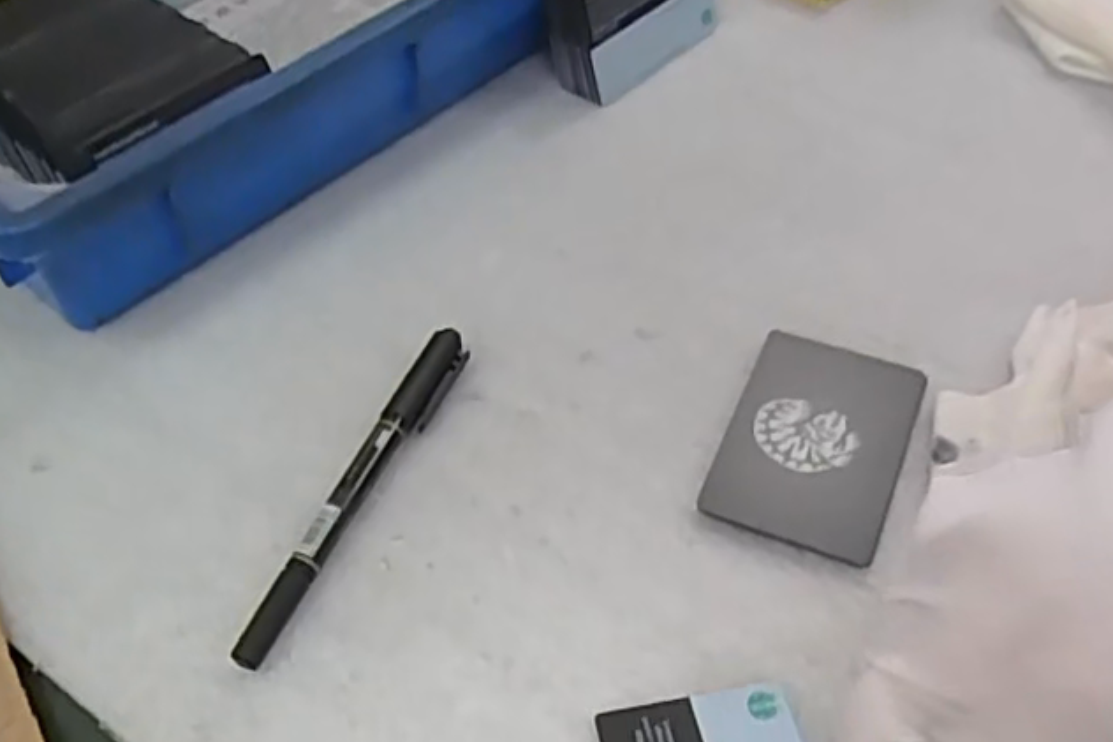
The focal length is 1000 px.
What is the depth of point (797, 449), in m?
0.329
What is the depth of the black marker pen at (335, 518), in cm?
32.6
